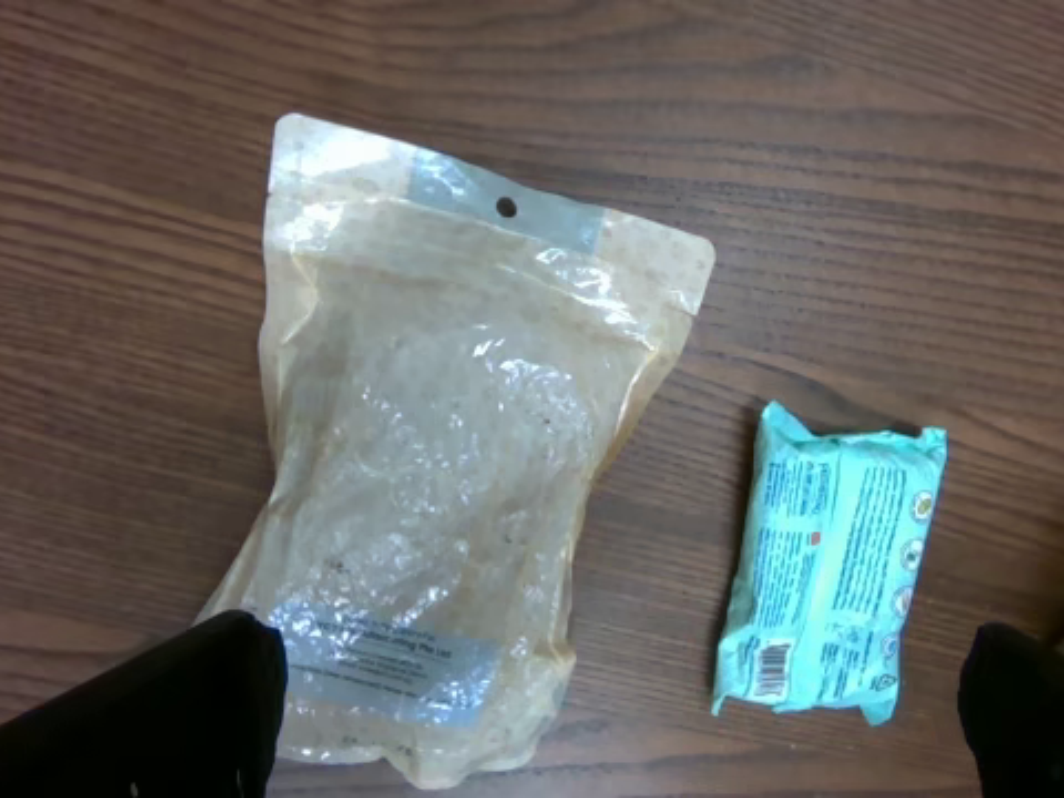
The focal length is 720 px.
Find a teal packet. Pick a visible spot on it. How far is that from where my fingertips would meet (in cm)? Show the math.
Where the fingertips would meet: pixel (606, 655), depth ≈ 9.5 cm
Teal packet: pixel (845, 486), depth ≈ 27.5 cm
Ahead = object depth - fingertip depth = 27.5 - 9.5 = 18.0 cm
Right of the fingertips ≈ 9.0 cm
Down from the fingertips ≈ -0.1 cm
Straight-line distance = sqrt(ahead^2 + right^2 + down^2) = sqrt(18.0^2 + 9.0^2 + (-0.1)^2) = 20.1 cm
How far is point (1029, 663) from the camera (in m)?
0.082
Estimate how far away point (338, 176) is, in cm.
24.3
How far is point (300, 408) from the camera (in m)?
0.242
